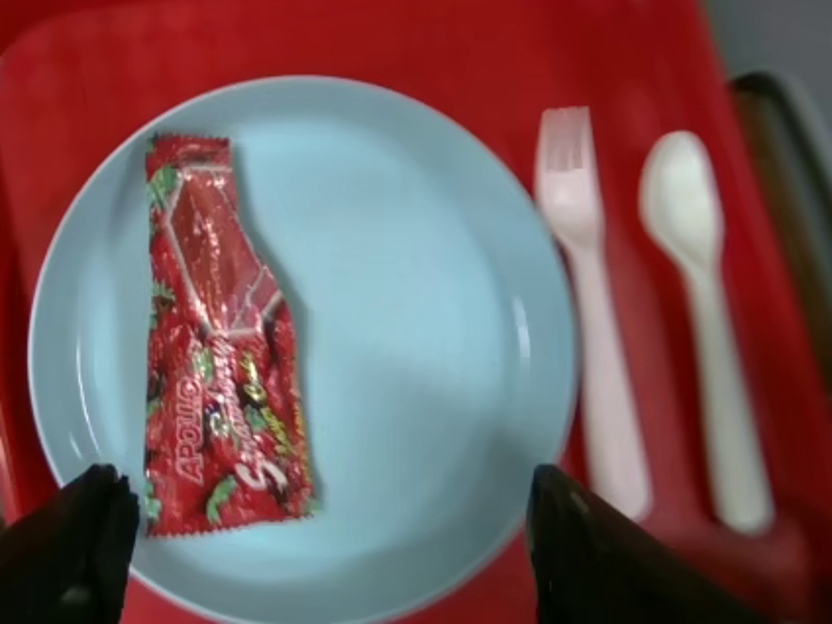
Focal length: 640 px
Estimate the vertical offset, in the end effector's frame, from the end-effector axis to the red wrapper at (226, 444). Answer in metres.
0.072 down
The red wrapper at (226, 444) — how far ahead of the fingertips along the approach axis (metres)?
0.094
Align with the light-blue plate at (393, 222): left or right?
right
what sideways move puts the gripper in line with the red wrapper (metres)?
0.034 left
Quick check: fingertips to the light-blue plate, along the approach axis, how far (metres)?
0.154
